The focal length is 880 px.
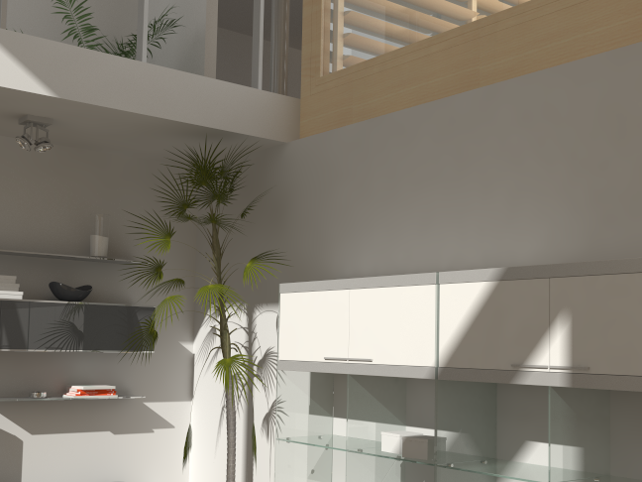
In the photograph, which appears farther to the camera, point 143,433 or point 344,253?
point 143,433

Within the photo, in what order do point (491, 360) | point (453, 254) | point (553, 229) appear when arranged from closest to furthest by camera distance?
point (491, 360), point (553, 229), point (453, 254)

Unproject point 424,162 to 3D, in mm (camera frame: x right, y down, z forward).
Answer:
(542, -411, 4614)

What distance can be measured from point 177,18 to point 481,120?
3527 millimetres

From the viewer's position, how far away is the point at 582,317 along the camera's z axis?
3293 mm

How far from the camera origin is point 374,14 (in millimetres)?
5208

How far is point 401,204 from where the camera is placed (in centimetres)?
472

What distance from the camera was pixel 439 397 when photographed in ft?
12.6

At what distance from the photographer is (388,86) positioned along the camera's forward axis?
5043 mm

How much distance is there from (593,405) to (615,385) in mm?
416

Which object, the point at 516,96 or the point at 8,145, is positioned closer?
the point at 516,96

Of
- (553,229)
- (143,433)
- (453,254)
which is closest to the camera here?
(553,229)

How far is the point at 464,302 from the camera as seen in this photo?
377 cm

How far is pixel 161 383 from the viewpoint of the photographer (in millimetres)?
6144

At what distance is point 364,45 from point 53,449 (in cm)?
321

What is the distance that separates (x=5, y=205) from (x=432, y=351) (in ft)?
10.1

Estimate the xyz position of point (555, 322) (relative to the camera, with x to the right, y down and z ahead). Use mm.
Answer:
(908, 317, 3386)

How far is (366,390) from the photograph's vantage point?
439 centimetres

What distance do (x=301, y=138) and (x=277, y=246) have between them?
2.33 feet

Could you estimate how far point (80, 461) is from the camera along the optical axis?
573 centimetres

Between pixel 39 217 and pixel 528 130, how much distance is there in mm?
3241

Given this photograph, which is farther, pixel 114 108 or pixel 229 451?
pixel 229 451

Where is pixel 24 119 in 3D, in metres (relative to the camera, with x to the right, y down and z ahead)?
(-1.70, -0.70, 5.09)
